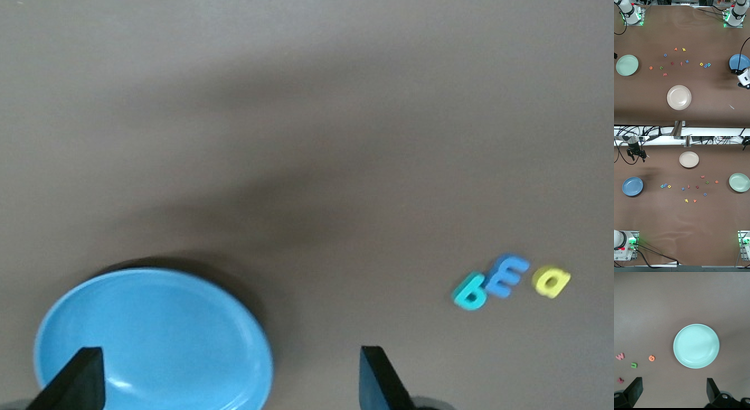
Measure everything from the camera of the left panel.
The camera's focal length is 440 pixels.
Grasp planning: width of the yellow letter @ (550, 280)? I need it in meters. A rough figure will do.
0.03 meters

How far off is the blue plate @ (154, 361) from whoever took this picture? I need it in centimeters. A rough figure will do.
39 centimeters

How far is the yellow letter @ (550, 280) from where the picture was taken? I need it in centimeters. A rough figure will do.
37 centimeters

